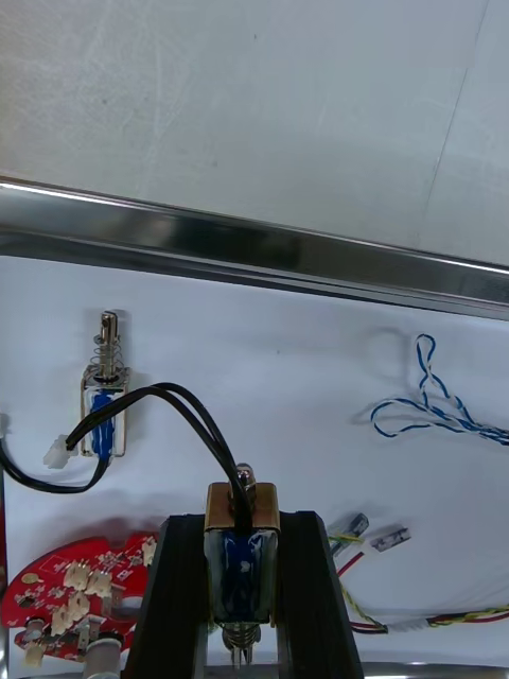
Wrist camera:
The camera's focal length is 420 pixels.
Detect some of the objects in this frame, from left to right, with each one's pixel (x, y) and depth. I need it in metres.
- red circuit board: [39, 589], 0.167 m
- multicolored wire harness: [362, 623], 0.220 m
- blue and white wire: [460, 421], 0.179 m

